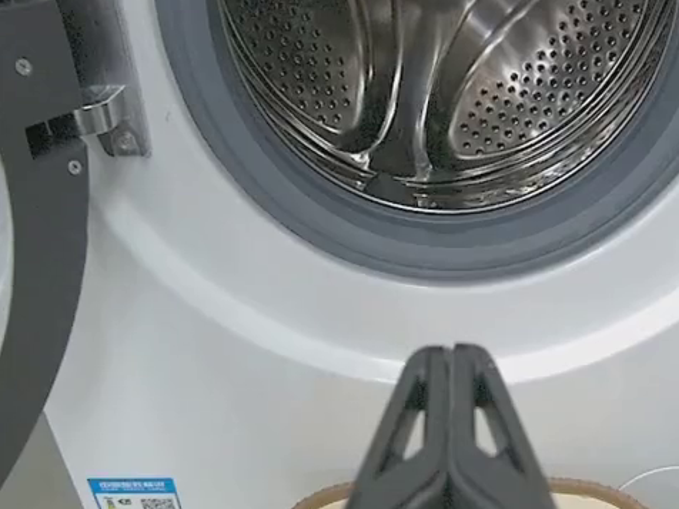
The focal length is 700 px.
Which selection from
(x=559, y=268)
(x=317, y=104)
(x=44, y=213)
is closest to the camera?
(x=44, y=213)

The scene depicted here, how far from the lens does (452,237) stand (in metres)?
0.482

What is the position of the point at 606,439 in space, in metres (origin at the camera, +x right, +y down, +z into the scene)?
(0.208, 0.147, 0.511)

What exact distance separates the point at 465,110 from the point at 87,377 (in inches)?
19.62

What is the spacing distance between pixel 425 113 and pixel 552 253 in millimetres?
386

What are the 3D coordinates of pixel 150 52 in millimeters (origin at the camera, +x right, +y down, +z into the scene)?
(-106, -114, 434)

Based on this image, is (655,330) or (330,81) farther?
(330,81)

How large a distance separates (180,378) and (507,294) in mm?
242

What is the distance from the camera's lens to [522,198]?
48.4 cm

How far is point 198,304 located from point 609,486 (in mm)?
356

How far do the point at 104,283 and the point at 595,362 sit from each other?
1.117 ft

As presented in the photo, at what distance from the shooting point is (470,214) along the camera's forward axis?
0.493 metres

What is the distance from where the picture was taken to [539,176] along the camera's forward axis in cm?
48.8

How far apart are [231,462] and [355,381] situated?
0.130m

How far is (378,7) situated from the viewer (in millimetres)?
762

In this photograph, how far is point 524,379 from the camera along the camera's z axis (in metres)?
0.490

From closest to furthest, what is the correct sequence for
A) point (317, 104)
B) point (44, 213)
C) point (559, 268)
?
1. point (44, 213)
2. point (559, 268)
3. point (317, 104)

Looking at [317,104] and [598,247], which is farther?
[317,104]

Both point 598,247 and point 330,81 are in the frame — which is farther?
point 330,81

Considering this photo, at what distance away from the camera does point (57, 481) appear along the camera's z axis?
784 millimetres

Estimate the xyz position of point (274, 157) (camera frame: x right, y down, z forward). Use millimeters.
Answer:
(-40, -60, 462)

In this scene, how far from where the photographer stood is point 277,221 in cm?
47.9

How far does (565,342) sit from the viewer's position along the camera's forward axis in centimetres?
48.9
